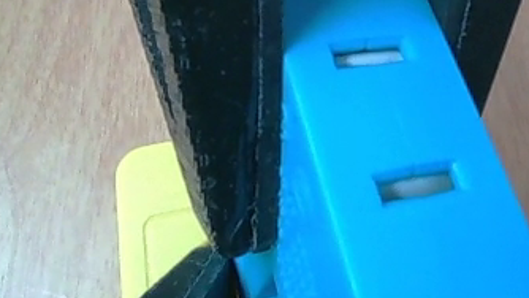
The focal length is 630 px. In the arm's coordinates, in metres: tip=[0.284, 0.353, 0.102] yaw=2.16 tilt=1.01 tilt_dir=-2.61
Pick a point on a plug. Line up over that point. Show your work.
Plug: at (379, 130)
Spot straight below the gripper: (352, 282)
Offset right in the image ~ -0.002 m
Offset up in the image ~ 0.001 m
Image right, in the arm's axes = (cos(yaw), sin(yaw)) = (cos(2.16), sin(2.16)) = (-0.556, 0.831)
Image up, in the arm's axes = (-sin(yaw), cos(yaw)) = (-0.831, -0.556)
Move = offset right * image right + offset up * image up = -0.002 * (-0.556, 0.831) + 0.001 * (-0.831, -0.556) = (0.000, -0.002) m
New position = tip + move = (0.284, 0.353) + (0.000, -0.002) = (0.284, 0.351) m
Length of the move = sqrt(0.000**2 + (-0.002)**2) = 0.002 m
Already lined up (within 0.02 m)? 0.002 < 0.02, so yes
